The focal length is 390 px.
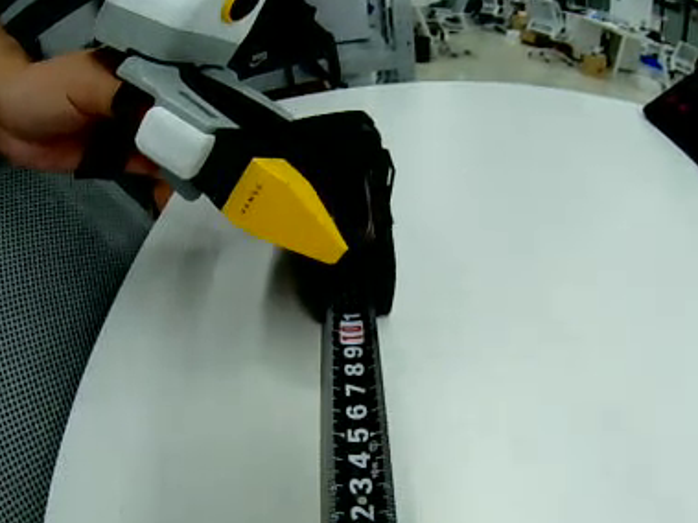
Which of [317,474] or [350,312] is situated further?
[350,312]

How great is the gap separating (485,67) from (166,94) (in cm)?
339.5

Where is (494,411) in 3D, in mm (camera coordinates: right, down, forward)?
(60, 60, 143)

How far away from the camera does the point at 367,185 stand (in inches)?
7.07

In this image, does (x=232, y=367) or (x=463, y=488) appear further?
(x=232, y=367)

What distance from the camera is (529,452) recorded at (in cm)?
12.8

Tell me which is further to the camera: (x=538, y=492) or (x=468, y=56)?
(x=468, y=56)

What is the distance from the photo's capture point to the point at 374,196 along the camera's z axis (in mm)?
180

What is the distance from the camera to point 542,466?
0.401 feet

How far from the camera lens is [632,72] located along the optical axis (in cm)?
299.3

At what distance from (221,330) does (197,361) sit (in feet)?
0.071

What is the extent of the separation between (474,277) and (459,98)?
30.0 centimetres

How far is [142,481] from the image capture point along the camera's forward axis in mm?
136

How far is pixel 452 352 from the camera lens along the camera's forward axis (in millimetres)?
168

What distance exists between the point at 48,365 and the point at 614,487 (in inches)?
12.90

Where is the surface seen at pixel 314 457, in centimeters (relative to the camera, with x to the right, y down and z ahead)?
(-1.5, 7.6, 13.9)

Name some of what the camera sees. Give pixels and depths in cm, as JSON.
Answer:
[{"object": "blade", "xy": [356, 444], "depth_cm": 12.5}, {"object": "case", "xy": [356, 227], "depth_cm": 17.6}]

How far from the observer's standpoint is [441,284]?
0.655 feet
